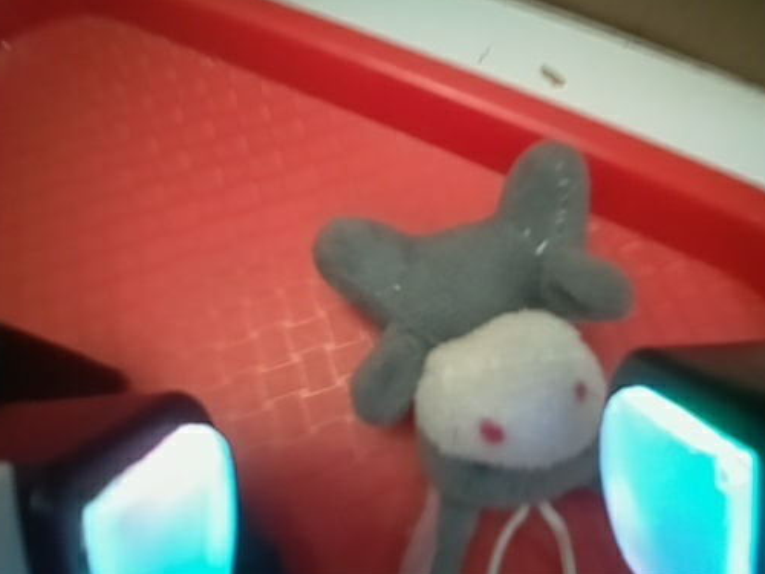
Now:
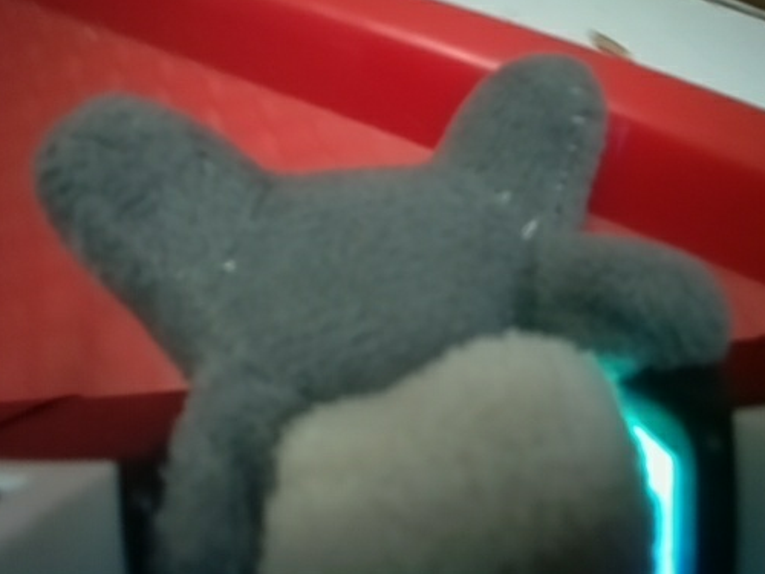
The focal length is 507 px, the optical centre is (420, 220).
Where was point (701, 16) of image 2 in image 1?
[617, 52]
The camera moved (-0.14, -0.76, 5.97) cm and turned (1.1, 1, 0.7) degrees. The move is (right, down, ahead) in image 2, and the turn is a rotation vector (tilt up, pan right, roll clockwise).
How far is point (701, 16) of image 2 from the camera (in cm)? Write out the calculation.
In image 1: (617, 52)
Lens distortion: too large to triangulate
Estimated depth ≈ 11.3 cm
